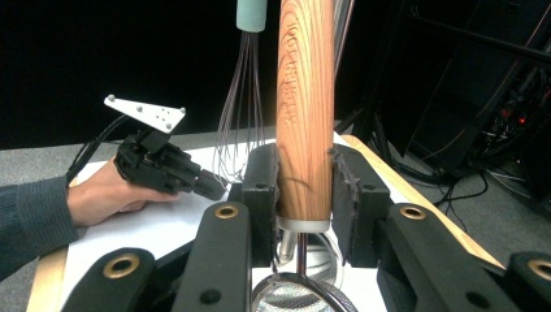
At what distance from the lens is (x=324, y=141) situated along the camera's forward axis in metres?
0.102

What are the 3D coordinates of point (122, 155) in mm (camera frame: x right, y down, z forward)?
(-177, 0, 327)

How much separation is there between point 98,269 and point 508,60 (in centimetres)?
151.8

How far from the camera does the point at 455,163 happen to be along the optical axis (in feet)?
4.786

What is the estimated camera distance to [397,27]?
1.237 m

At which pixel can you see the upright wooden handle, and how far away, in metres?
(306,103), 0.101 metres

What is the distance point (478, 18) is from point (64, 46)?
1.695 metres

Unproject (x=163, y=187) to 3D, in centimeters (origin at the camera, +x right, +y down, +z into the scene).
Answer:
(-13.5, 3.9, 34.1)

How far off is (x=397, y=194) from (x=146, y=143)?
0.404 m

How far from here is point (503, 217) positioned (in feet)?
4.594

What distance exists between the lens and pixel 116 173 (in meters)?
0.349

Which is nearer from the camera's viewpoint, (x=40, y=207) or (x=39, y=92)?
(x=40, y=207)

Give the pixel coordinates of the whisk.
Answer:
[244, 98]

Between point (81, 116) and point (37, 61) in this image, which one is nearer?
point (37, 61)

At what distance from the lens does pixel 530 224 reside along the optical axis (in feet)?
4.549

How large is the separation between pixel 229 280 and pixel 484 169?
6.710ft

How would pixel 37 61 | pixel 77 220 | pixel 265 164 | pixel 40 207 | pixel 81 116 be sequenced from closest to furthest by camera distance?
1. pixel 265 164
2. pixel 40 207
3. pixel 77 220
4. pixel 37 61
5. pixel 81 116

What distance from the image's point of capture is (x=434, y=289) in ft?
0.165

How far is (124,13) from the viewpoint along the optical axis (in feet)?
3.213
